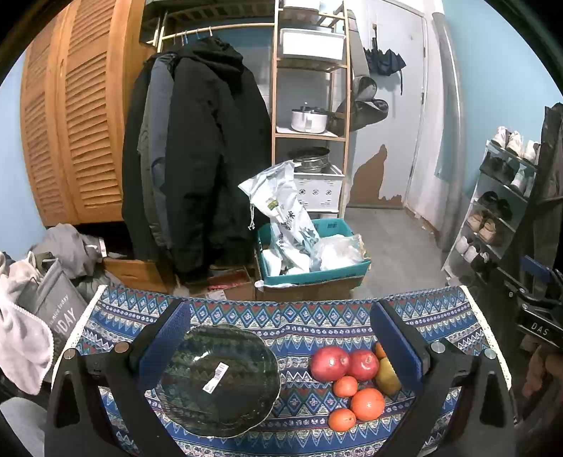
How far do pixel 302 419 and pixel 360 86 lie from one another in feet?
3.47

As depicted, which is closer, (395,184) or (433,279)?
(433,279)

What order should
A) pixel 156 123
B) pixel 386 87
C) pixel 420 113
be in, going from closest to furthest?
1. pixel 156 123
2. pixel 386 87
3. pixel 420 113

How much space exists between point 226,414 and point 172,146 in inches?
25.13

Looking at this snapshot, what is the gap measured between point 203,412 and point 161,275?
704 mm

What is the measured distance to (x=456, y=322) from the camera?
1.385 feet

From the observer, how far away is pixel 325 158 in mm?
904

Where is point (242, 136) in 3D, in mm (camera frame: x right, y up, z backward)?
(-120, 286, -628)

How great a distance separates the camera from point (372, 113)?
2.422ft

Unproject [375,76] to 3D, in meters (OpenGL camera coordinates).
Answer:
(0.702, 1.146, -1.225)

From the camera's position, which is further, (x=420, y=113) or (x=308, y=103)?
(x=420, y=113)

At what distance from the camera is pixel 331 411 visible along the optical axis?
0.911 ft

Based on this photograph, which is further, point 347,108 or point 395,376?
point 347,108

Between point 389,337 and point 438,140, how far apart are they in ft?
6.25

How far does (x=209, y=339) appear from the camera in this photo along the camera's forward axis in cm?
39.9

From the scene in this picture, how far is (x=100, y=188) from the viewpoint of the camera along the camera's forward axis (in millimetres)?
608

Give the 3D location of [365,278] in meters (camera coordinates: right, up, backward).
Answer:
(0.454, -0.267, -1.092)

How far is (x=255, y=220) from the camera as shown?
742mm

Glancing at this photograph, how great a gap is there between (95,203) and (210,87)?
2.074ft

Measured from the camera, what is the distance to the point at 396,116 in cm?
140.7

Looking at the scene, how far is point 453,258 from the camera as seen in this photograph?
1.06 m

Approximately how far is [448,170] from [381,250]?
90.4cm

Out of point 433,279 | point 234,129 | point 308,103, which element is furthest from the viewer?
point 433,279
